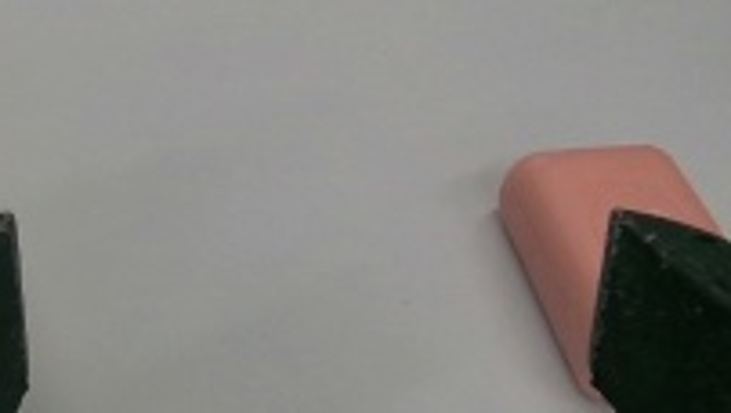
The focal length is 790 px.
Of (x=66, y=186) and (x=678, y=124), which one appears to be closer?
(x=66, y=186)

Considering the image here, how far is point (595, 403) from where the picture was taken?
9.22 inches

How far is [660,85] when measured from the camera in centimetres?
33.3

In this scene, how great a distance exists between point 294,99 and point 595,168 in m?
0.10

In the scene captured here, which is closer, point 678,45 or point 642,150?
point 642,150

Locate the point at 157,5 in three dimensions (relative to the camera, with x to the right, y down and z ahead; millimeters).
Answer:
(-84, -81, 310)

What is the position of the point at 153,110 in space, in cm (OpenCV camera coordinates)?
(-7.6, -3.4, 27.3)

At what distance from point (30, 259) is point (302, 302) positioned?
8.3 cm

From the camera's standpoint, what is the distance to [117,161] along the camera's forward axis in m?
0.26

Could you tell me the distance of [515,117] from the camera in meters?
0.31

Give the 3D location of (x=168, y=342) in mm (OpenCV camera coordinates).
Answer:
(-56, 39, 218)

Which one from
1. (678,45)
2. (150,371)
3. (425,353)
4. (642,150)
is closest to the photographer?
(150,371)

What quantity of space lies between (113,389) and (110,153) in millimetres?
87

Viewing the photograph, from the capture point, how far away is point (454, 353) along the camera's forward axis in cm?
23.5

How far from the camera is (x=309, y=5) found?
1.071 feet

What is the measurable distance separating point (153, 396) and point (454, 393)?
8.4cm

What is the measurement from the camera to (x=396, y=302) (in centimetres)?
24.3

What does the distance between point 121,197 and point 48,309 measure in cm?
4.7

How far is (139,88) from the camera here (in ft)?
0.92

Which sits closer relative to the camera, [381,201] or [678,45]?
[381,201]

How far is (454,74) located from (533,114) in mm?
33

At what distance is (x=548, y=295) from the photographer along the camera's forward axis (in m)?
0.24

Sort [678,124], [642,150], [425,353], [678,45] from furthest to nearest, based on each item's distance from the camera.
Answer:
[678,45] → [678,124] → [642,150] → [425,353]
